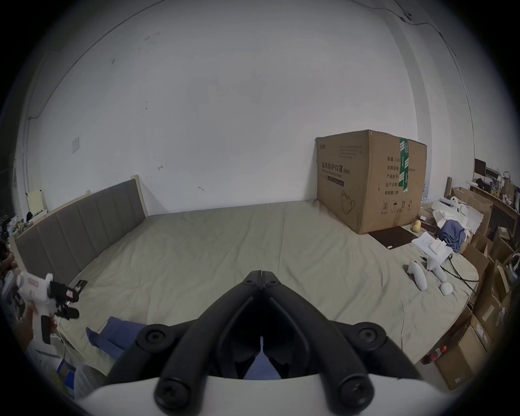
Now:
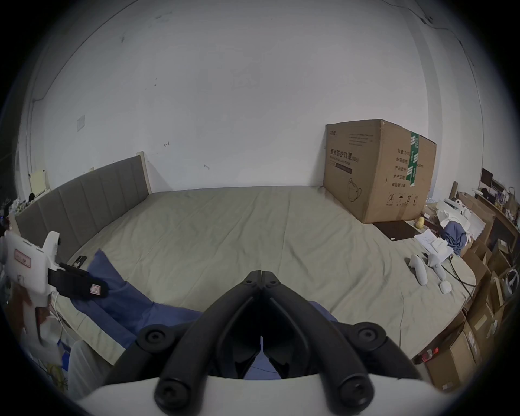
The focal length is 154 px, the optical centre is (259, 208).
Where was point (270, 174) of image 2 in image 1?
[264, 192]
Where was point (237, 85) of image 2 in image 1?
[226, 106]
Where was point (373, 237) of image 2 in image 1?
[369, 247]
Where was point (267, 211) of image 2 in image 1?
[263, 230]
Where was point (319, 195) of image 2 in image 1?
[314, 209]
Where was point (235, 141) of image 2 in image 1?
[227, 161]
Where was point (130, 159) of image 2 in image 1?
[125, 183]
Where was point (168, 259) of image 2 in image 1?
[167, 283]
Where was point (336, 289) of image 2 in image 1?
[334, 304]
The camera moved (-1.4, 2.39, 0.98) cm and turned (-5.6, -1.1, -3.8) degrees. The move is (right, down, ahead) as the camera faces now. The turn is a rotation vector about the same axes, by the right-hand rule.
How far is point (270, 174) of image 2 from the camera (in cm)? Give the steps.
In image 1: (264, 192)
Lens distortion: small
With the camera's turn undone = (264, 192) rotated by (5.6, 1.1, 3.8) degrees = (269, 177)
Disparity in y = 177 - 174 = 3 px, too small to triangulate
Estimated depth ≈ 116.4 cm
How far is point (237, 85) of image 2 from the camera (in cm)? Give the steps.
In image 1: (226, 106)
Lens distortion: too large to triangulate
Estimated depth ≈ 86.8 cm
